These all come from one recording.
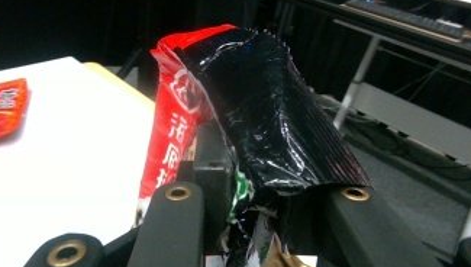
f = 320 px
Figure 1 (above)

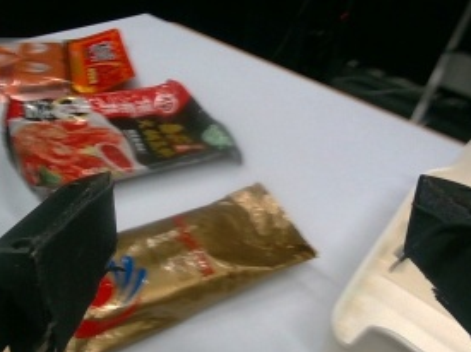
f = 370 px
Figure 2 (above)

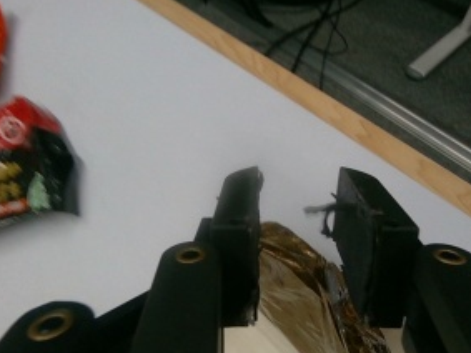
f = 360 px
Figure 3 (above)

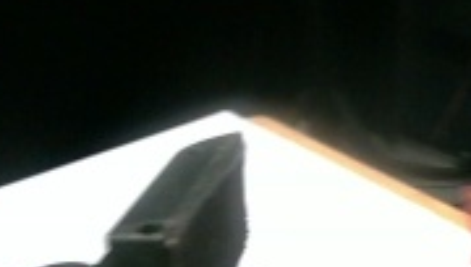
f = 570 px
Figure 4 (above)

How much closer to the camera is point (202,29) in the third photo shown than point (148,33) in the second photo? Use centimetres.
13.8 centimetres
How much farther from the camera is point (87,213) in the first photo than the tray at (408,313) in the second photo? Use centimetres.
12.5 centimetres
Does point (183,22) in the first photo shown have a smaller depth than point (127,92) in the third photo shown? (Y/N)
N
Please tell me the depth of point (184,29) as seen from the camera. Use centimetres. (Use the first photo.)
167.5 centimetres
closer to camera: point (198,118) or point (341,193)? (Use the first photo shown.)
point (341,193)
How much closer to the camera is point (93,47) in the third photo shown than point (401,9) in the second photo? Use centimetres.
153.6 centimetres
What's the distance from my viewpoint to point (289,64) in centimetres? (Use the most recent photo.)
182.4 centimetres
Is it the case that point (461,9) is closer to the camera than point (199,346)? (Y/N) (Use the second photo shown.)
N
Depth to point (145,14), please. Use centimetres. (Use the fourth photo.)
150.3 centimetres
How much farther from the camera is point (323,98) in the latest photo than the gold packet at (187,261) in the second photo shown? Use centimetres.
155.2 centimetres
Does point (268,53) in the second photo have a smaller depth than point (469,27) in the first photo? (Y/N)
N
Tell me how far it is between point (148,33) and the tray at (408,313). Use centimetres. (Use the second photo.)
59.0 centimetres
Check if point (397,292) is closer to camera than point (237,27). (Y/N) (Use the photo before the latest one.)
Y
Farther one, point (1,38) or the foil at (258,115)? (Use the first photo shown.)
point (1,38)
